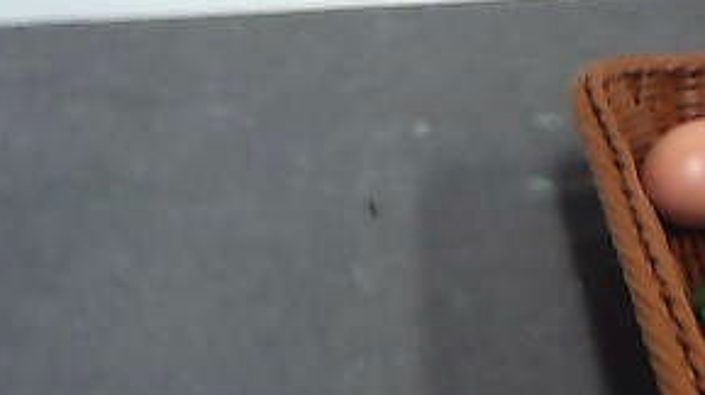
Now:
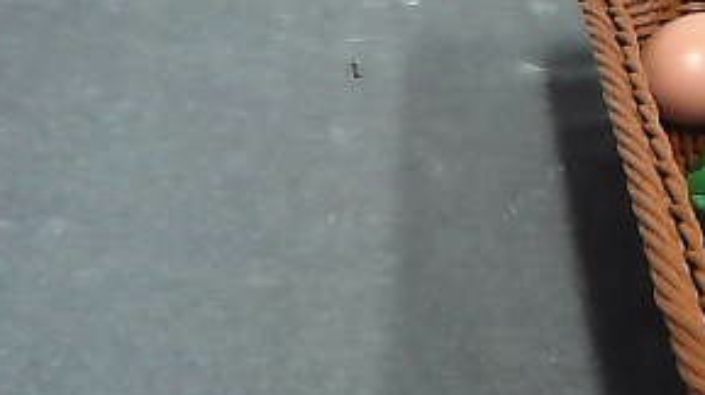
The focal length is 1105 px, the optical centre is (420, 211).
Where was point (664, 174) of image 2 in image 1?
[669, 300]
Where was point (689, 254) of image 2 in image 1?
[699, 384]
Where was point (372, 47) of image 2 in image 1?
[386, 182]
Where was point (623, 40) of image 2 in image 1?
[620, 163]
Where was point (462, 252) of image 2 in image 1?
[489, 383]
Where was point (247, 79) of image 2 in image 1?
[269, 229]
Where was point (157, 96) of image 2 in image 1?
[185, 257]
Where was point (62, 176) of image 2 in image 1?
[101, 351]
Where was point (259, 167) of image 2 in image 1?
[287, 318]
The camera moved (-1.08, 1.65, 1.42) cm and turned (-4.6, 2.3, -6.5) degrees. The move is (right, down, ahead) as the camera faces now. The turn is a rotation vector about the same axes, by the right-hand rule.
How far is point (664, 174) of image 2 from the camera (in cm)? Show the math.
Match in image 1: (669, 300)
Lens distortion: small
With the camera's turn undone = (669, 300) rotated by (4.6, -2.3, 6.5) degrees = (615, 236)
Disparity in y = 236 - 174 = 62 px
Pixels from centre = 236 - 211 = 25 px
Depth = (focal length * move down - pixels from centre * move ahead) / disparity = (1105 * 1.65 - 25 * 1.42) / 62 = (1823.25 - 35.5) / 62 = 1787.75 / 62 = 28.8 cm
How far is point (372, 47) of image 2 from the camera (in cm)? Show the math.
Match in image 1: (386, 182)
Lens distortion: small
With the camera's turn undone = (386, 182) rotated by (4.6, -2.3, 6.5) degrees = (350, 87)
Disparity in y = 87 - 47 = 40 px
Pixels from centre = 87 - 211 = -124 px
Depth = (focal length * move down - pixels from centre * move ahead) / disparity = (1105 * 1.65 - (-124) * 1.42) / 40 = (1823.25 - (-176.08)) / 40 = 1999.33 / 40 = 50.0 cm
